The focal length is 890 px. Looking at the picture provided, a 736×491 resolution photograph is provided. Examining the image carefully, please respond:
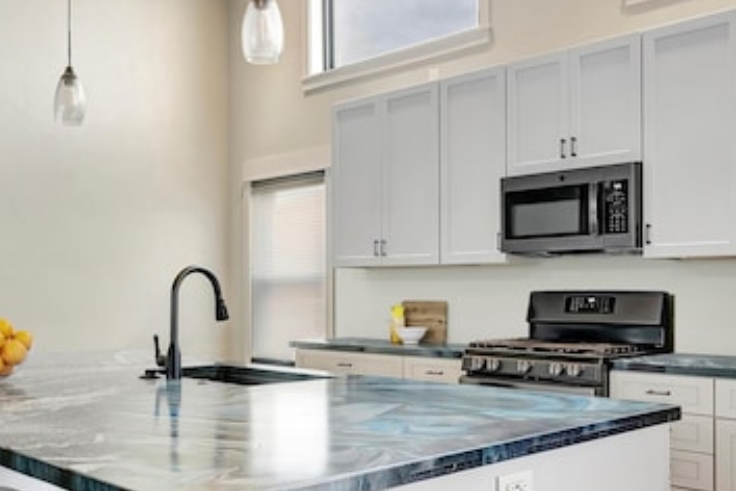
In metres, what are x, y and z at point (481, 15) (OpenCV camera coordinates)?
(0.61, -1.24, 4.96)

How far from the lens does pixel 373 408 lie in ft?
6.92

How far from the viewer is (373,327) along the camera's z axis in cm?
558

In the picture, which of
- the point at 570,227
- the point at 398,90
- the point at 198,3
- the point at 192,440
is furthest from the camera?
the point at 198,3

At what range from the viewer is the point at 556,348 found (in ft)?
12.8

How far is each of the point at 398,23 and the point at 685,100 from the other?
7.59 feet

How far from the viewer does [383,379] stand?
273 cm

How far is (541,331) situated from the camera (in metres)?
4.55

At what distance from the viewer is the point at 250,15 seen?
298 centimetres

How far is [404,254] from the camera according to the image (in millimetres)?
4929

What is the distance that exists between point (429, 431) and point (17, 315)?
4334 millimetres

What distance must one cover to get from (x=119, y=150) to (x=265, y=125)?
40.1 inches

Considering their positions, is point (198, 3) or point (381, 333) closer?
point (381, 333)

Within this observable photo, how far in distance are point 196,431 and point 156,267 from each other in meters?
4.50

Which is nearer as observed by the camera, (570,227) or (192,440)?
(192,440)

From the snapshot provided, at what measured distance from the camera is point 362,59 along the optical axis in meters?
5.74

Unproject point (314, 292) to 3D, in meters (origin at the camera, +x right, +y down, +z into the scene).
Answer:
(-0.36, 0.32, 6.05)

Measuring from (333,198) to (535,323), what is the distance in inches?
60.5

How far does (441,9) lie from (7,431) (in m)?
4.08

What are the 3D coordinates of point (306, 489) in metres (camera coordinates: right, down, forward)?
(-0.09, 0.37, 1.32)

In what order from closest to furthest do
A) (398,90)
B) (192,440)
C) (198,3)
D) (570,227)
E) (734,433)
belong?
(192,440), (734,433), (570,227), (398,90), (198,3)

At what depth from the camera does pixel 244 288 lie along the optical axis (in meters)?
6.48

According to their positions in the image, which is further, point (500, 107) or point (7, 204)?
point (7, 204)
